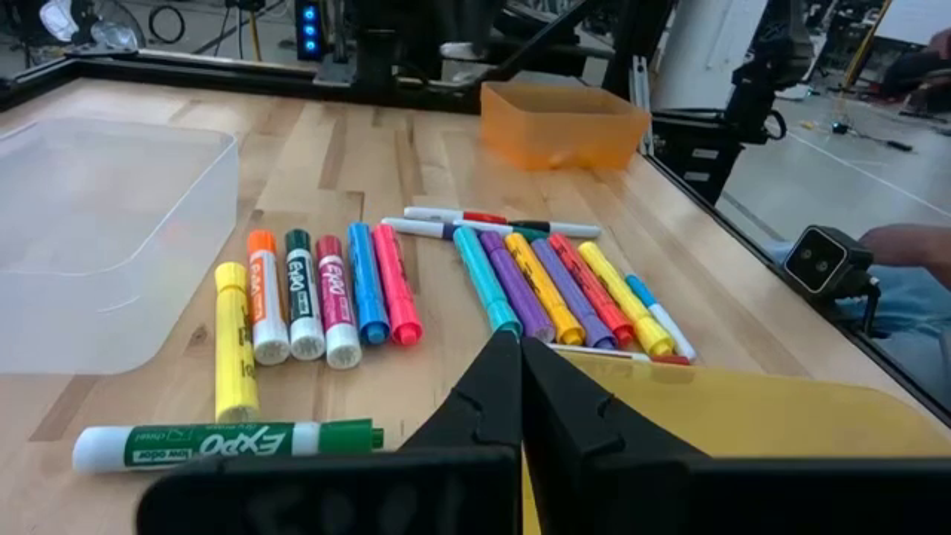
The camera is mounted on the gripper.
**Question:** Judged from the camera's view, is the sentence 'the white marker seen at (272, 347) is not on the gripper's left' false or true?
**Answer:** false

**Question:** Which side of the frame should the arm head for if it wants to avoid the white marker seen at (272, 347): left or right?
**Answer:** right

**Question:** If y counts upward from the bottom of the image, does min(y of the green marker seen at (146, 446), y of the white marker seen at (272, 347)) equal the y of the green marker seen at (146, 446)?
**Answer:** yes

